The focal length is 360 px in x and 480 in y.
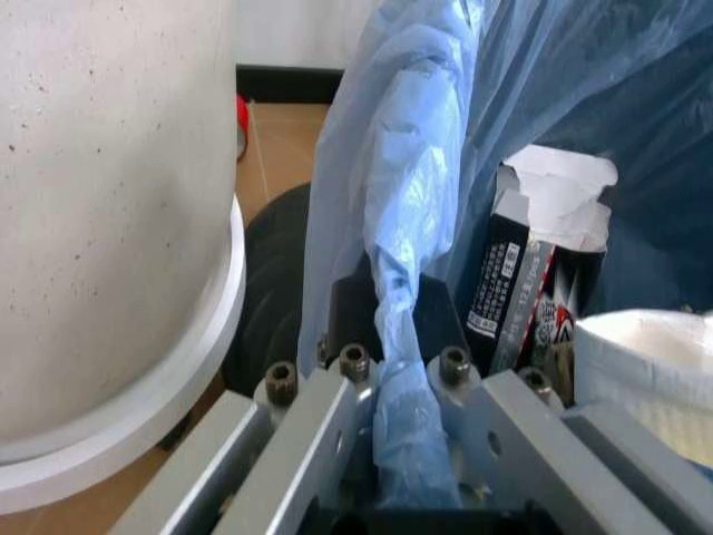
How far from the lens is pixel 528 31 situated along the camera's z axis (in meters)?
0.158

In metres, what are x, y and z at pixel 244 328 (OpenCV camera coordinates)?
(-0.140, 0.053, 0.455)

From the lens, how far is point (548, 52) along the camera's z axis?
0.165 metres

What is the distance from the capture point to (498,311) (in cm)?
19.0

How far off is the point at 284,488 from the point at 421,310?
0.069 m

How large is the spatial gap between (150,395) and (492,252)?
0.313 meters

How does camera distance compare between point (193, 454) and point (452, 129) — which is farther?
point (452, 129)

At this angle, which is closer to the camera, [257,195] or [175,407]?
[175,407]

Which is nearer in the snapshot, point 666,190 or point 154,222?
point 666,190

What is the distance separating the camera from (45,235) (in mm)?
173

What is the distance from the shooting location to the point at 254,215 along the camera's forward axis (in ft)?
1.931

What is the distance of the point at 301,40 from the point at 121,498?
62.4 centimetres

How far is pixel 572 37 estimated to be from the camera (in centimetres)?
16.0

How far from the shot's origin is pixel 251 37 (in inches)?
25.74

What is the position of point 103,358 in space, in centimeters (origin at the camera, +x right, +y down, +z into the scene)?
(-17.5, 4.5, 24.6)

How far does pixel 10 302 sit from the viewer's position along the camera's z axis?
17.9cm

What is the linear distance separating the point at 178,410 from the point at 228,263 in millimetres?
125
